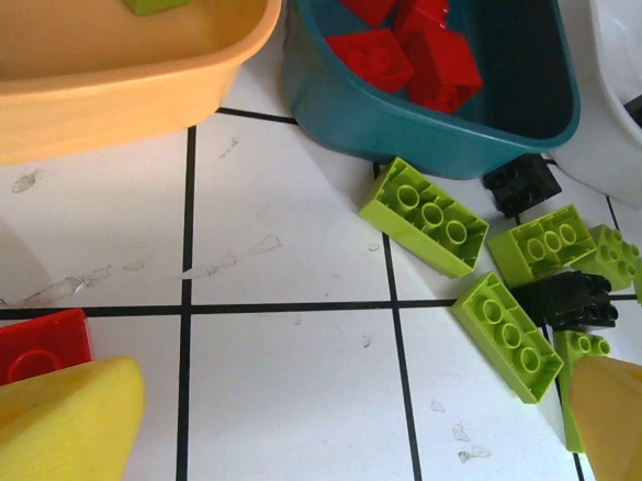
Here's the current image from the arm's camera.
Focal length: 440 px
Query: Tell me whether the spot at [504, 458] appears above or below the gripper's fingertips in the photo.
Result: In the photo, the spot at [504, 458] is below the gripper's fingertips.
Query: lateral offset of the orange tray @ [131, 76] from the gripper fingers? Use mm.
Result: Roughly 70 mm left for the orange tray @ [131, 76].
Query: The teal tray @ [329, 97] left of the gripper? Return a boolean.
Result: True
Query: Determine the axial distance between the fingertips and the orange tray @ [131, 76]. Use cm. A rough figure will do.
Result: Estimated 7 cm.
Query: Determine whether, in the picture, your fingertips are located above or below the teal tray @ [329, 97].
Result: The fingertips appear below the teal tray @ [329, 97] in the picture.
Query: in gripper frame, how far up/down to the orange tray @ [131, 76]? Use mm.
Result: The up/down move of the end effector in its own frame that lines it up with the orange tray @ [131, 76] is 53 mm up.
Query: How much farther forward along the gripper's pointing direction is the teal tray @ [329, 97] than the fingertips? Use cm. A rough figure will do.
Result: 13 cm more.
